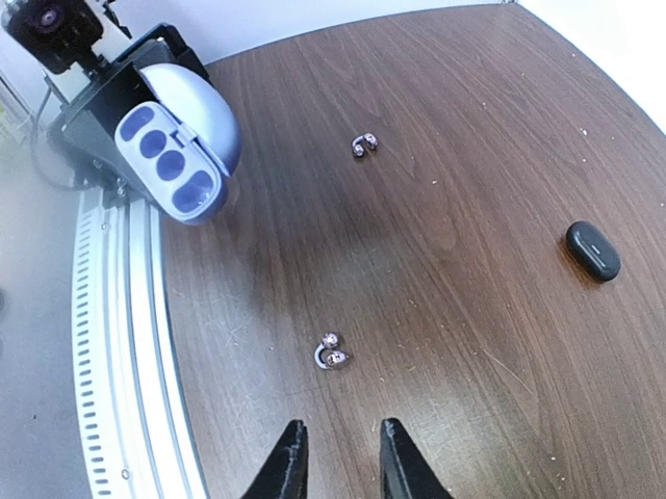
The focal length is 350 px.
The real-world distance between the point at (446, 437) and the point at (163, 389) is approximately 24.3 cm.
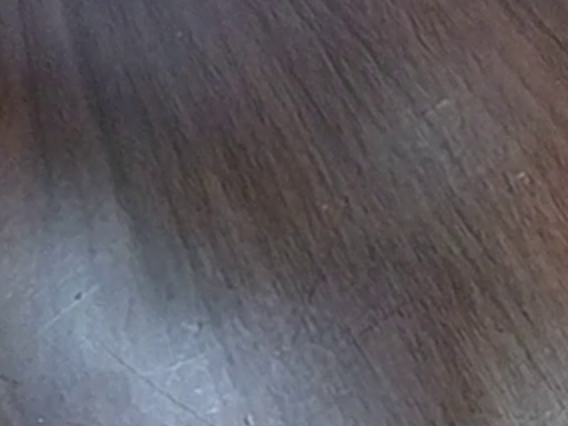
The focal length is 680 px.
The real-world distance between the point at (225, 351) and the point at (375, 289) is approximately 3.7 cm.
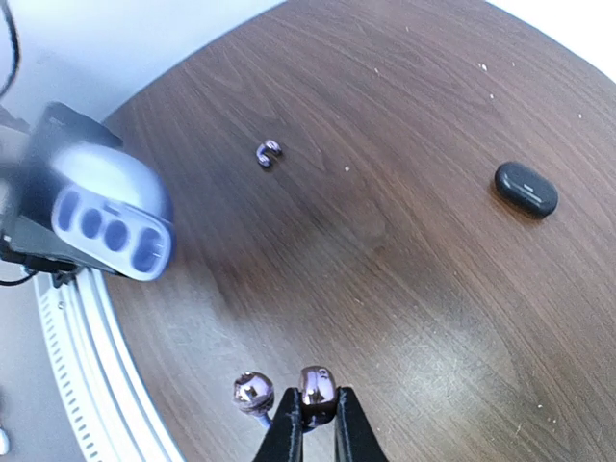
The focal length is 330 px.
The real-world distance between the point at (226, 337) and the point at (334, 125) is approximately 24.0 cm.
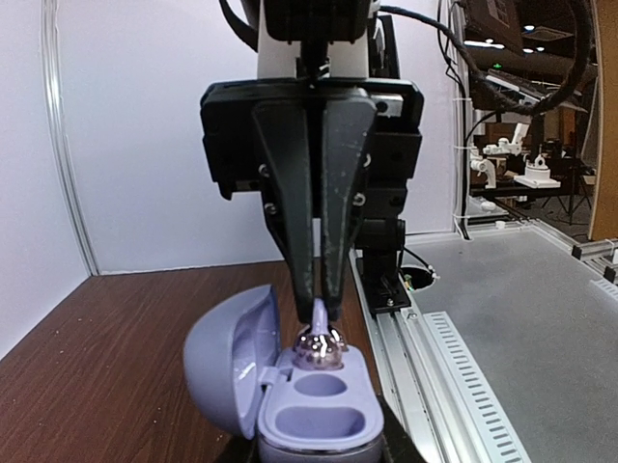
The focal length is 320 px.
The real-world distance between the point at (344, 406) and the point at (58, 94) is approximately 99.3 cm.
